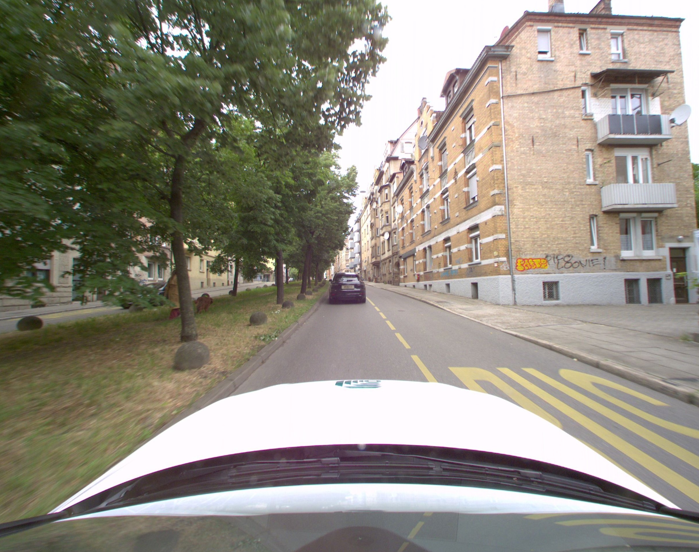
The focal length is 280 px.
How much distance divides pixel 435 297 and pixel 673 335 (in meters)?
10.9

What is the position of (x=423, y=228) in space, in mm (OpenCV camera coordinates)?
(6442, -4050, 24065)

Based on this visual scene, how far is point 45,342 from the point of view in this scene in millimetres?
6278

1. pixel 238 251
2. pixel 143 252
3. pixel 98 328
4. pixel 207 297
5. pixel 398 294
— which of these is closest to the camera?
pixel 143 252

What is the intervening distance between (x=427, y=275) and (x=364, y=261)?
4309 centimetres

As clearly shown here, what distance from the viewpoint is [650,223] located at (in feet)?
44.5

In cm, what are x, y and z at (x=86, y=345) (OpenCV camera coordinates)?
(-565, 147, 616)

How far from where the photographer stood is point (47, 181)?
3.83 m

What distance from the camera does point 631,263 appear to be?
13.1 m

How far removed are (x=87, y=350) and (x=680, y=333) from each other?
12.1m

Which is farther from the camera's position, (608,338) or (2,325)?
(2,325)

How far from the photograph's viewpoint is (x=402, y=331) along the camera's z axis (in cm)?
751

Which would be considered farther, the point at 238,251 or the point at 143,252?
the point at 238,251

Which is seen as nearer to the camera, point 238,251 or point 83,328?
point 83,328

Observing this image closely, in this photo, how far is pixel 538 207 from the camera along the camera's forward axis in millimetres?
13021

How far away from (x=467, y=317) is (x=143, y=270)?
9513 mm

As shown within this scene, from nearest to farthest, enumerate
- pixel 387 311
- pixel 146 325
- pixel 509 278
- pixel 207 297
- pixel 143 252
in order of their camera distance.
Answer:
pixel 143 252, pixel 146 325, pixel 387 311, pixel 509 278, pixel 207 297

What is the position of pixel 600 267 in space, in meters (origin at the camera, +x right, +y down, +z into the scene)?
(11.86, -0.40, 13.00)

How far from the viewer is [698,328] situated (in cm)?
538

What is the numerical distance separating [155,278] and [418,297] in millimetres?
25425

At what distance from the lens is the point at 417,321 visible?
9098 mm

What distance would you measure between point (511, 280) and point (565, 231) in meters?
3.56

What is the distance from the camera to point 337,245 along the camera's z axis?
89.3 feet
